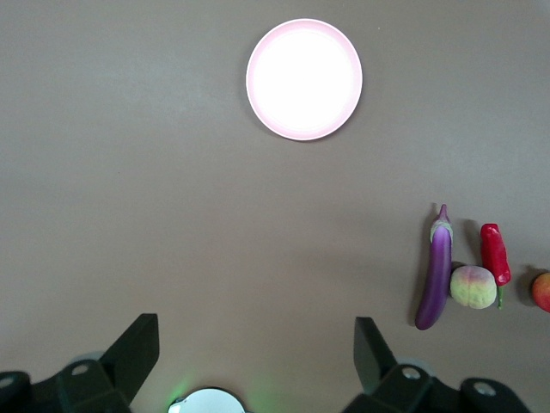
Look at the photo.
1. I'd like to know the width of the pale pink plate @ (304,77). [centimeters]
19.5
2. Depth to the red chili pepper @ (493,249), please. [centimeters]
60.5
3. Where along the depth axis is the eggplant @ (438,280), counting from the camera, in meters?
0.616
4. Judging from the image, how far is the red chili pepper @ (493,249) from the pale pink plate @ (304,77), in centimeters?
46.2
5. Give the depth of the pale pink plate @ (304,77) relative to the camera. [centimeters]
57.5
